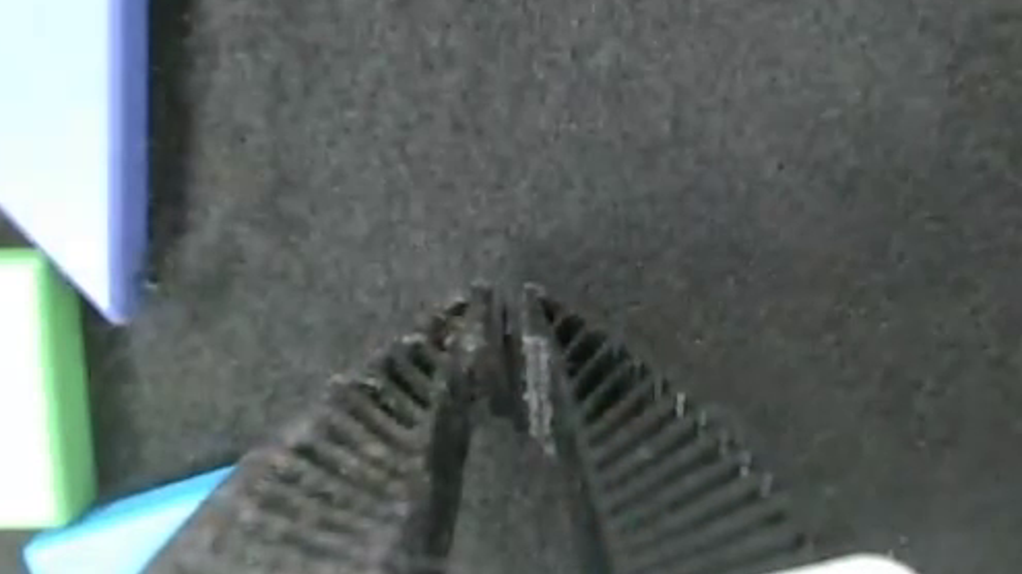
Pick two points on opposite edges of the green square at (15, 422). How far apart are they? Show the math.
Actual span: about 3.6 cm
Endpoints: (15, 248), (15, 529)
Span in the image = 529 - 248 = 281 px
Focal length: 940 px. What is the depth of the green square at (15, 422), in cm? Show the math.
Distance from the camera = focal length * actual span / span in the image = 940 * 3.6 / 281 = 12.0 cm
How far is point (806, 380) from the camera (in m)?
0.130
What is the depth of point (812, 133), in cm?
12.6
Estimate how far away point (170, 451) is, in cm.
12.9
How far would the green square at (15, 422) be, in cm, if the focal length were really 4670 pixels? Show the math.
Distance from the camera = focal length * actual span / span in the image = 4670 * 3.6 / 281 = 59.8 cm
